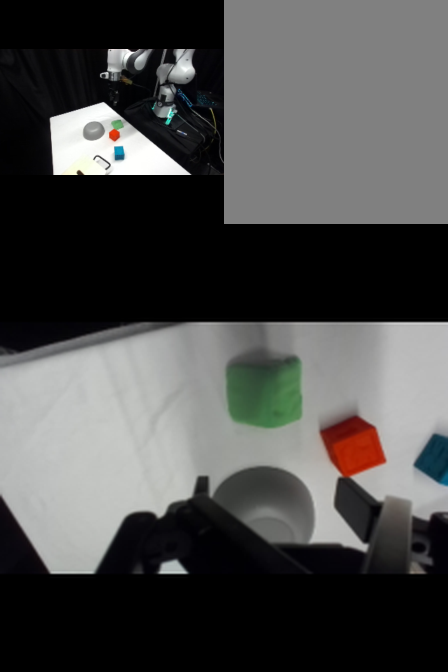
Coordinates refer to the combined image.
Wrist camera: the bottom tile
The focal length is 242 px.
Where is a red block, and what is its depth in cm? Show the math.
Pixel: (352, 447)
Endpoints: (343, 420), (364, 470)
Size in the image = √((364 − 343)² + (470 − 420)²) = 54 px
Real size ≈ 7.4 cm
Distance = focal length × real size / size in the image = 242 × 7.4 / 54 = 33.2 cm
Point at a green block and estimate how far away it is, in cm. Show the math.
Pixel: (264, 392)
Endpoints: (228, 392), (300, 392)
Size in the image = 300 − 228 = 72 px
Real size ≈ 9.5 cm
Distance = focal length × real size / size in the image = 242 × 9.5 / 72 = 31.9 cm
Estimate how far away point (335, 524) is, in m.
0.413
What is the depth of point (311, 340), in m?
0.314
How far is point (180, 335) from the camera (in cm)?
31.6
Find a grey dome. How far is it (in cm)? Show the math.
Pixel: (263, 507)
Endpoints: (235, 472), (310, 531)
Size in the image = √((310 − 235)² + (531 − 472)²) = 95 px
Real size ≈ 14.2 cm
Distance = focal length × real size / size in the image = 242 × 14.2 / 95 = 36.2 cm
